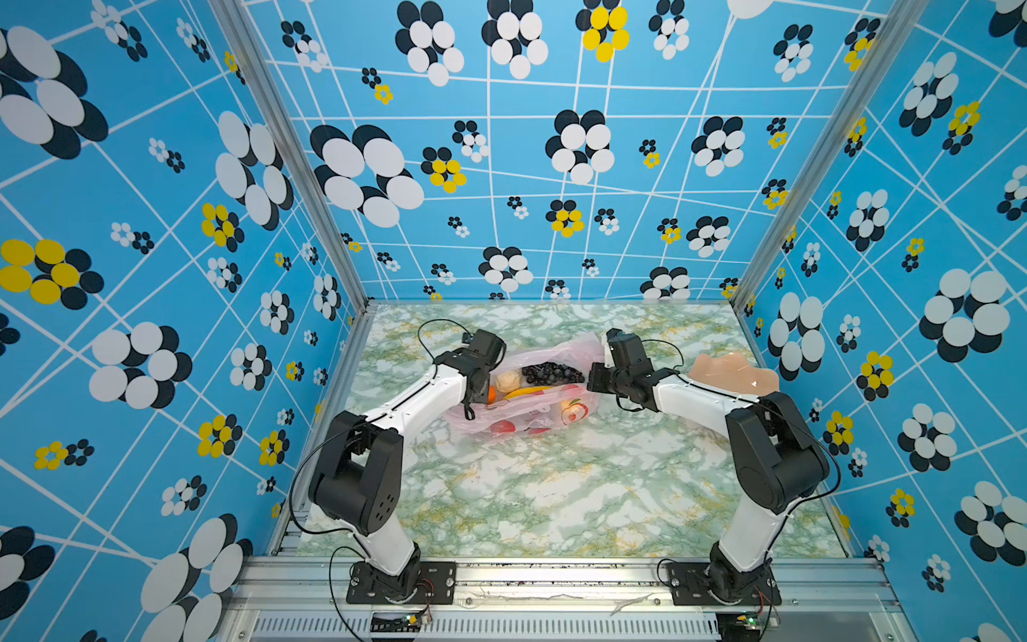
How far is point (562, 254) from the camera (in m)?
1.14
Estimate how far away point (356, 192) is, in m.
0.98
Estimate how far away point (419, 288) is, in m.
1.23
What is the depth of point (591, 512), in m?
0.84
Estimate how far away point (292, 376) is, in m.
0.92
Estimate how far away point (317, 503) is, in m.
0.48
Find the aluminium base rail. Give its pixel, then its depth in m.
(634, 600), 0.733 m
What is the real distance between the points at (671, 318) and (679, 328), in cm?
3.9
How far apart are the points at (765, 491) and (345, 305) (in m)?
1.13
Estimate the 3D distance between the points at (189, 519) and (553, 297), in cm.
98.4
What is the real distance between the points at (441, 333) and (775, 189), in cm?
95.0
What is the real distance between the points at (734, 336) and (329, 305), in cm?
115.6
